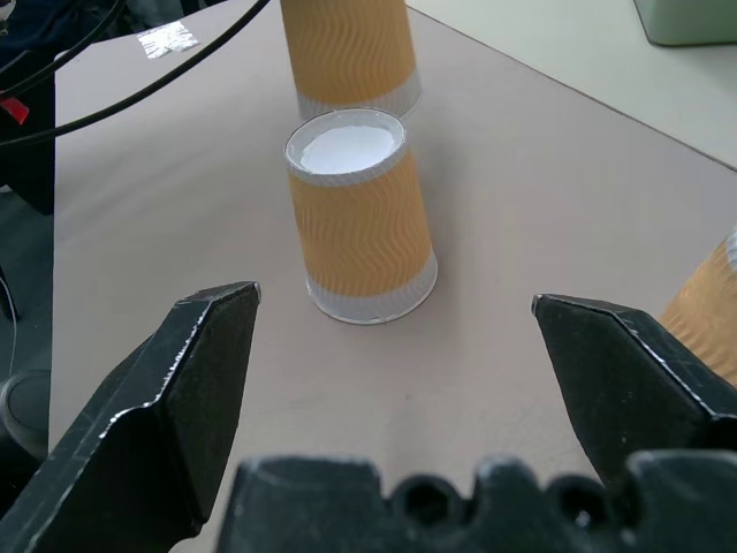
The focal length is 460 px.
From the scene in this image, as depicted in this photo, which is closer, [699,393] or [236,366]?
[699,393]

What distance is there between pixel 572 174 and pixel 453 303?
13.4 centimetres

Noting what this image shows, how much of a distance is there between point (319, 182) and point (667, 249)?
0.194 meters

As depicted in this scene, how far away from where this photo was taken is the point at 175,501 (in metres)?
0.066

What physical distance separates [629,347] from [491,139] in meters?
0.291

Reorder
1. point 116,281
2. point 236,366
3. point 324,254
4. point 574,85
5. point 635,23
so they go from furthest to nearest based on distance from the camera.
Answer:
point 635,23
point 574,85
point 116,281
point 324,254
point 236,366

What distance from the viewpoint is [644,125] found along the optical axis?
1.057 ft

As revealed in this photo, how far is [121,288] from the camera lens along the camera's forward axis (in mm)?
280

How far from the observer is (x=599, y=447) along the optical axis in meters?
0.078

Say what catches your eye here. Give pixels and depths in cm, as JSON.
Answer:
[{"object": "held cup", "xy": [348, 52], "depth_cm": 23.2}]

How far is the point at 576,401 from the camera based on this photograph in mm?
86

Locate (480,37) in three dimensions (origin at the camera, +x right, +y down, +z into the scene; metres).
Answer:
(0.121, -0.244, 0.461)

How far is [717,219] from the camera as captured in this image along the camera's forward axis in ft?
0.829

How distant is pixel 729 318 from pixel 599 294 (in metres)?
0.102

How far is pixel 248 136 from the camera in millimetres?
383

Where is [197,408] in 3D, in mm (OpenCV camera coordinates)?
(-24, 19, 66)

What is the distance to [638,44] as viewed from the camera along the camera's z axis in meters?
0.401
